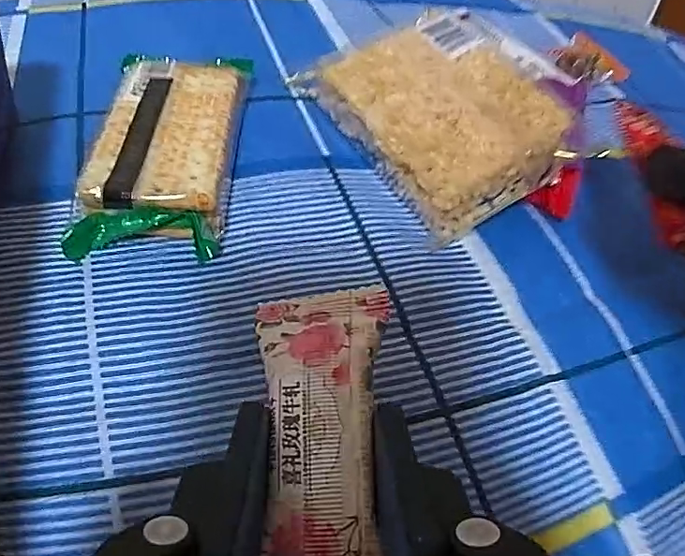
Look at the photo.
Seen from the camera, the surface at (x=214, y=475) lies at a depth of 0.092 meters.
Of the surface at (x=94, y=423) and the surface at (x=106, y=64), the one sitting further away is the surface at (x=106, y=64).
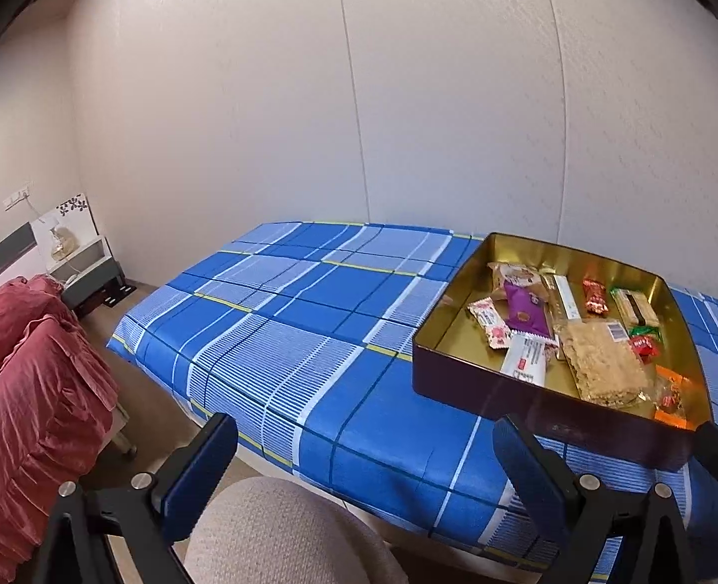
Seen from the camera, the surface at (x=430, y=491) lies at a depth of 0.178 meters.
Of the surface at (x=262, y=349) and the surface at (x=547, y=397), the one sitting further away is the surface at (x=262, y=349).
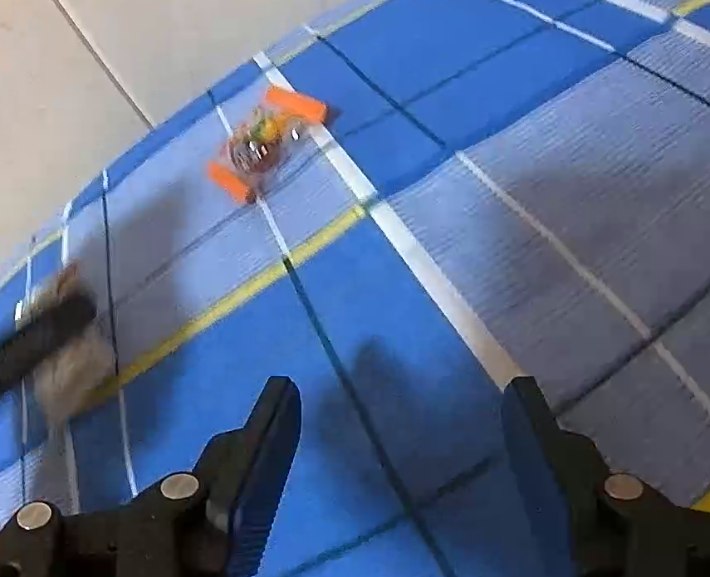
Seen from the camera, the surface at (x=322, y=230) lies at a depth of 0.202 meters.
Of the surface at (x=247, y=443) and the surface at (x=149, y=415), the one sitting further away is the surface at (x=149, y=415).
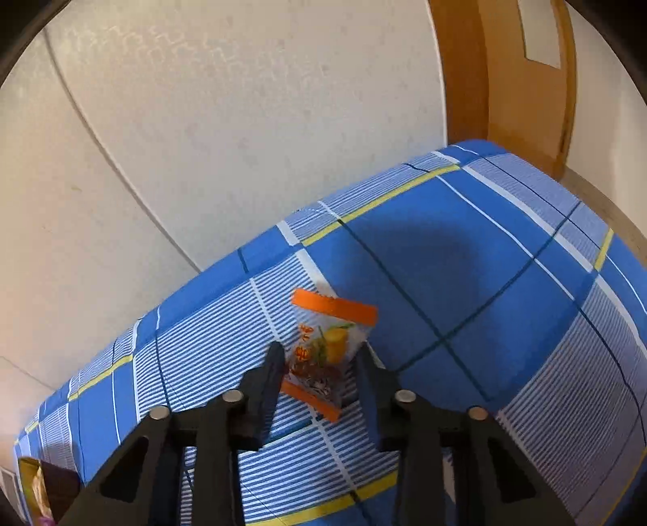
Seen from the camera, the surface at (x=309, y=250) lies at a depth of 0.173 meters.
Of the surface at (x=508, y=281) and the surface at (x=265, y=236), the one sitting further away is the surface at (x=265, y=236).
